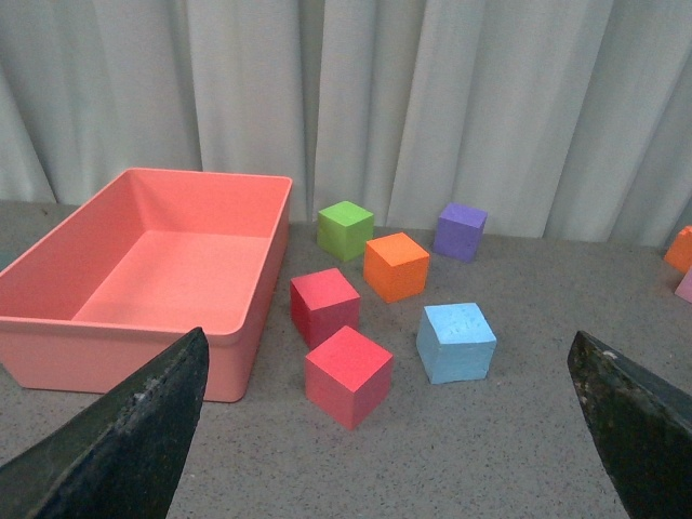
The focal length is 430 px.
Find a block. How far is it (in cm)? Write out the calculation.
Pixel: (349, 367)
Edges: (321, 407), (373, 342)
Size in pixels = sqrt((373 - 321)**2 + (407 - 342)**2) = 83 px
True size ~ 7.9 cm
Depth = focal length * true size / size in pixels = 430 * 7.9 / 83 = 40.9 cm
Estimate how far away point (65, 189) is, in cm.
74.6
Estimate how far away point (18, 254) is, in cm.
61.3
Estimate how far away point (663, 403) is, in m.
0.073
